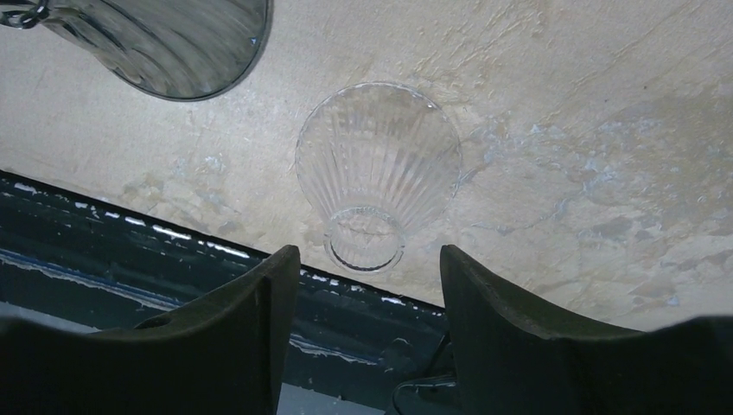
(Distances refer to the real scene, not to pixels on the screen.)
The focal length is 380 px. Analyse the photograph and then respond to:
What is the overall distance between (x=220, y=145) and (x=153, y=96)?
0.044 meters

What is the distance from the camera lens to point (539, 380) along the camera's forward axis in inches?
2.40

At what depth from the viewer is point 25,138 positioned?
0.226 meters

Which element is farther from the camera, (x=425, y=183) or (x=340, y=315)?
(x=340, y=315)

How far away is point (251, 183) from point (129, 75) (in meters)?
0.083

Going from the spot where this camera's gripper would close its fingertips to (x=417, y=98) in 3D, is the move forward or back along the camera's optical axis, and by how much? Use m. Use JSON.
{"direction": "forward", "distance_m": 0.047}

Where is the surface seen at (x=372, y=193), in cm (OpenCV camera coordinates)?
(0.0, -1.2, 22.5)

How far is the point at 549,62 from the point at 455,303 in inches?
5.33

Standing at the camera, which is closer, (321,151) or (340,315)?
(321,151)

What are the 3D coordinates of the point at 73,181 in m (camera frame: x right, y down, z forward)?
(-0.193, -0.020, 0.238)

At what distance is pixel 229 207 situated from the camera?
23.8cm

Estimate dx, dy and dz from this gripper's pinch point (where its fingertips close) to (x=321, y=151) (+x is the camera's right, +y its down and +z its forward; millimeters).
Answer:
(-28, -51, 66)

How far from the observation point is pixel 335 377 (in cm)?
29.4

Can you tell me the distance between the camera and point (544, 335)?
0.204 ft

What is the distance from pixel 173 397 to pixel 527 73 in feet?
0.642

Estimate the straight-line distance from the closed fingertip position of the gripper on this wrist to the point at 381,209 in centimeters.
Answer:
8.3

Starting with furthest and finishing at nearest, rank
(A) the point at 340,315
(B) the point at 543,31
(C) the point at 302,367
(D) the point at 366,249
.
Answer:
(C) the point at 302,367 → (A) the point at 340,315 → (D) the point at 366,249 → (B) the point at 543,31

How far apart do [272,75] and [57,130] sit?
14.0cm

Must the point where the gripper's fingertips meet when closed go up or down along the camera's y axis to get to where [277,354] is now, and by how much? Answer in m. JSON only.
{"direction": "down", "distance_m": 0.027}

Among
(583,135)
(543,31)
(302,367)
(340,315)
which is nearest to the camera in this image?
(543,31)

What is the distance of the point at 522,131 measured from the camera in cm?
20.1

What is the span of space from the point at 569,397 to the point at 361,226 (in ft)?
0.608

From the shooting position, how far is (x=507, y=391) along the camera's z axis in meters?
0.075

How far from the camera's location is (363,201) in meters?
0.228

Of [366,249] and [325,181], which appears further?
[366,249]

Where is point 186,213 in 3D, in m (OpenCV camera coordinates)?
(-0.122, 0.000, 0.243)

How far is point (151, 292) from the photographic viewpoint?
0.889ft
